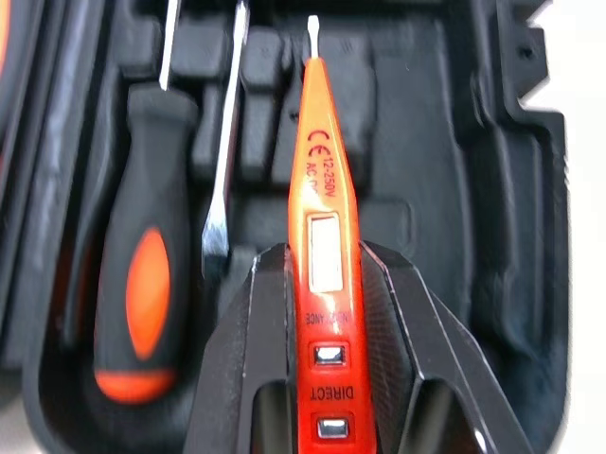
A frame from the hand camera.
Question: How far do you reckon the orange tester screwdriver seen at (322, 190) is from the point at (254, 247)?
Answer: 3.2 cm.

Question: For this image, determine the depth of the black-and-orange screwdriver seen at (143, 275).
Answer: 10.2 cm.

Question: Give me the direct distance from the thin bare shaft seen at (222, 161) to the black-and-orange screwdriver seen at (143, 275).
Answer: 4.1 cm.

Question: The point at (476, 76) is how far from the camera?
Answer: 12.2 cm.

Question: How much farther into the scene does the point at (391, 85) lie than the point at (49, 427)?
Answer: 4.5 cm.

